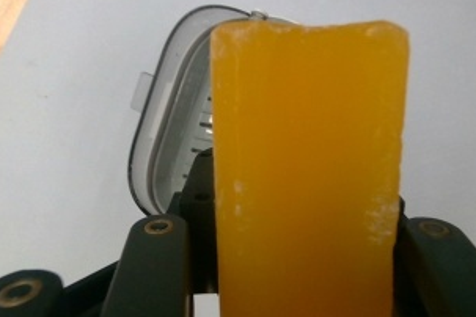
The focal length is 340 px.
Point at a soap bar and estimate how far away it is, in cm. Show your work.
Location: (308, 82)
Edge pixels: (216, 196), (398, 196)
Apparent span = 398 - 216 = 182 px
Physical span ~ 3.8 cm
Depth = focal length * physical span / apparent span = 340 * 3.8 / 182 = 7.1 cm
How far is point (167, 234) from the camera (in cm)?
7.5
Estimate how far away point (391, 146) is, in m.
0.069
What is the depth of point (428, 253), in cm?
6.9
